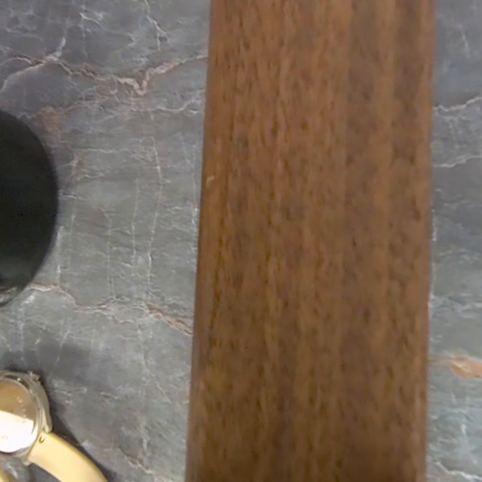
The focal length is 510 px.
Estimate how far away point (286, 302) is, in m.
0.103
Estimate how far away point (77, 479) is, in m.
0.205
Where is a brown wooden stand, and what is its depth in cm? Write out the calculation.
Position in the image: (311, 185)
Opposite edges: (198, 243), (430, 247)
Size in pixels = √((430 − 198)² + (247 − 243)²) = 232 px
True size ≈ 4.7 cm
Distance from the camera = focal length × true size / size in pixels = 510 × 4.7 / 232 = 10.3 cm
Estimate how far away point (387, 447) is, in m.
0.099
